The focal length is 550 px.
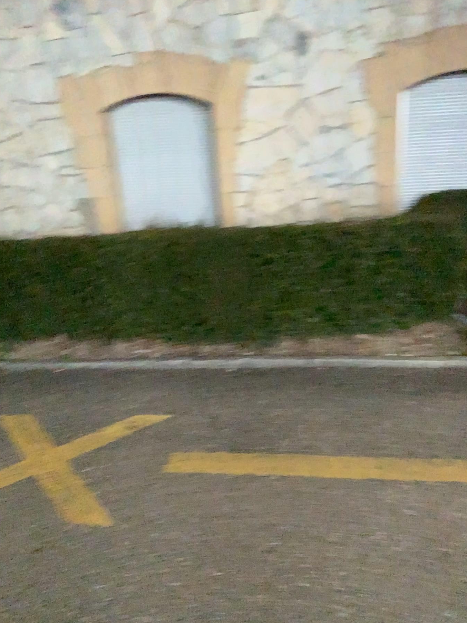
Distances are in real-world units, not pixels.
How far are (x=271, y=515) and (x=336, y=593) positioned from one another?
1.35 ft

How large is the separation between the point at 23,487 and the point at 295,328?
1727 millimetres

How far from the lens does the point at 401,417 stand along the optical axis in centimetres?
267

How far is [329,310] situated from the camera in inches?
129

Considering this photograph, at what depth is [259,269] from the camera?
3.26 meters

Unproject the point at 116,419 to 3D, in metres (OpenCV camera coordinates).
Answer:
(-0.61, 0.57, 2.89)

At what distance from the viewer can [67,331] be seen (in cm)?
365

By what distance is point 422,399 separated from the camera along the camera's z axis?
9.23ft

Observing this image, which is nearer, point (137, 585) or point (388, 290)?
point (137, 585)

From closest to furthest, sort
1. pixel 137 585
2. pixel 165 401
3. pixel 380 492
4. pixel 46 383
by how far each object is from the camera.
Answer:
pixel 137 585 < pixel 380 492 < pixel 165 401 < pixel 46 383

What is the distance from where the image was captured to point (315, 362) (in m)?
3.30

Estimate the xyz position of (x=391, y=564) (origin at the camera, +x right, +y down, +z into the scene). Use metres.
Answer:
(0.53, 0.85, 1.85)

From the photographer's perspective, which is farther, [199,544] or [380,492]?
[380,492]

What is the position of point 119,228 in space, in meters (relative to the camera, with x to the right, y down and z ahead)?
(-0.78, -0.57, 3.72)

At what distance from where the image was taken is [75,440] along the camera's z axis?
8.99 feet

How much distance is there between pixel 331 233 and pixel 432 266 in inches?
23.1

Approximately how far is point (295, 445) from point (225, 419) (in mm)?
425

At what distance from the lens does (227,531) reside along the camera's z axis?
6.77 feet

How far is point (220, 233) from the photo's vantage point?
325 centimetres

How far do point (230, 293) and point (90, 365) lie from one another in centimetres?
103

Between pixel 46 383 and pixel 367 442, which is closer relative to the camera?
pixel 367 442

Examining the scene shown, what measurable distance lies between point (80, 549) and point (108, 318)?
1688 millimetres

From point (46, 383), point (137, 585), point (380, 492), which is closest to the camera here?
point (137, 585)
